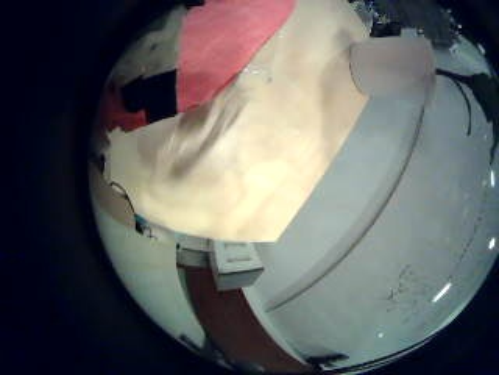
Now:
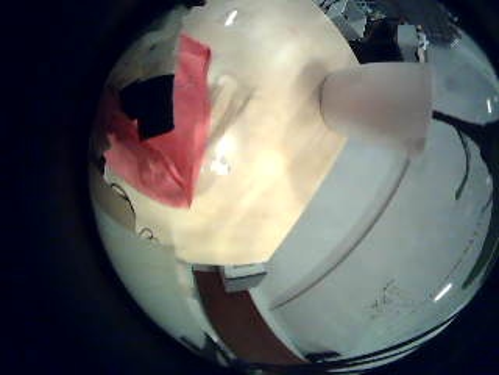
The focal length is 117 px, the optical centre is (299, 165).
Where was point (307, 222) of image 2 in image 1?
[310, 213]
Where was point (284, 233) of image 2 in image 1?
[299, 203]
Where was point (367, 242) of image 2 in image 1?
[376, 230]
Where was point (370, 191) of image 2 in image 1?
[376, 177]
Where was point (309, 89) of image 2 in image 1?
[340, 52]
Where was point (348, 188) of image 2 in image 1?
[354, 175]
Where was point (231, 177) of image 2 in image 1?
[267, 96]
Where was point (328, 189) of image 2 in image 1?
[333, 178]
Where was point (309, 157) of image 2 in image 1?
[336, 108]
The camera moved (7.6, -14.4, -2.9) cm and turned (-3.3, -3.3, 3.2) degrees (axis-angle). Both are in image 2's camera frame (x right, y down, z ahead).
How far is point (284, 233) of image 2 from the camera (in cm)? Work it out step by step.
In image 1: (299, 203)
Lens distortion: too large to triangulate
Estimated depth ≈ 36.6 cm
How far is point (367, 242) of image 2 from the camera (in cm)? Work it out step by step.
In image 1: (376, 230)
Lens distortion: too large to triangulate
Estimated depth ≈ 52.2 cm
